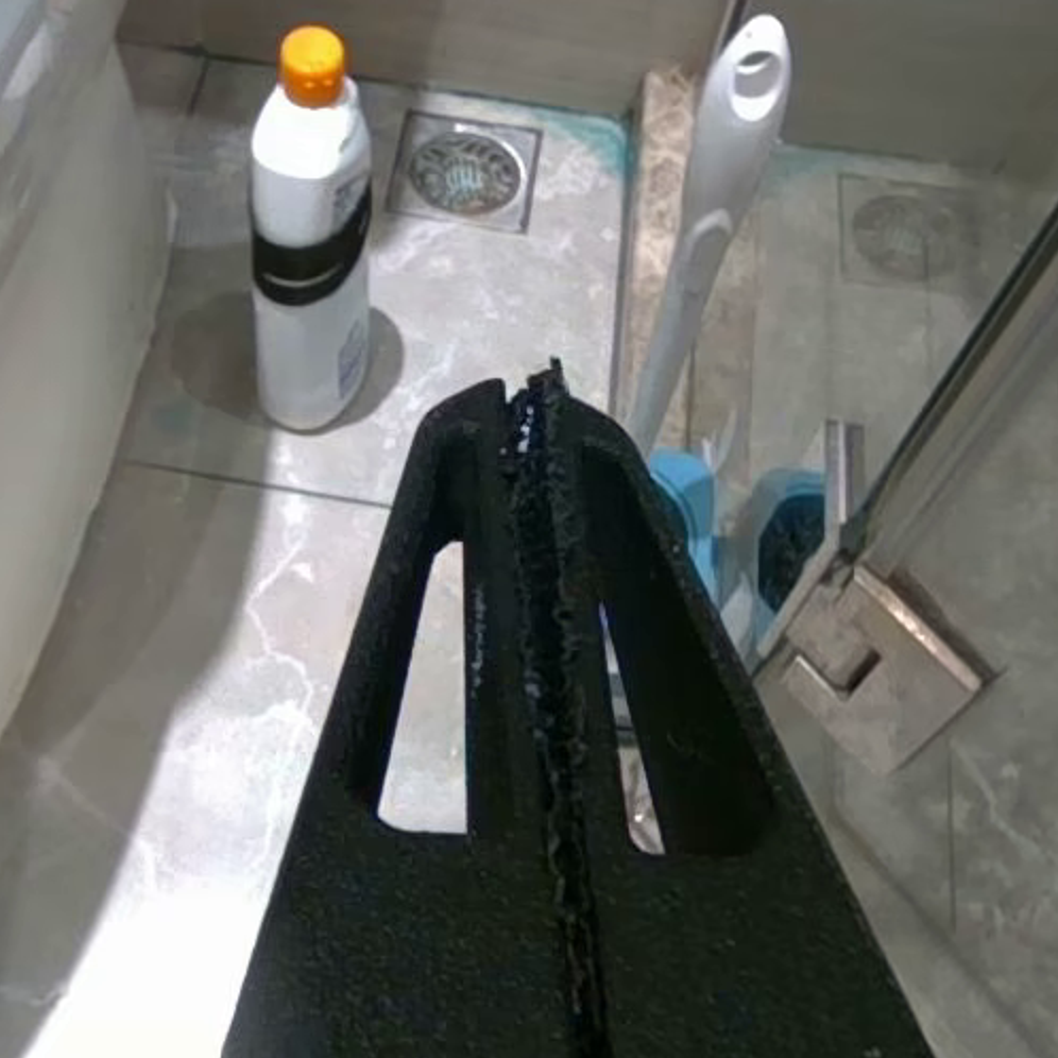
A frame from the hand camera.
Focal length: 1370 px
Width across the bottle at [306, 192], please. In meters, please. Round it. Reply in plain English.
0.06 meters, roughly.
What's the distance from my viewpoint to the bottle at [306, 192], in meters? Round it. Reply in plain English.
That's 0.66 meters.
How much distance lies between the orange cap at [317, 58] and the bottle at [306, 192], point to point, in meters? Round it. Reply in plain English.
Estimated: 0.06 meters.
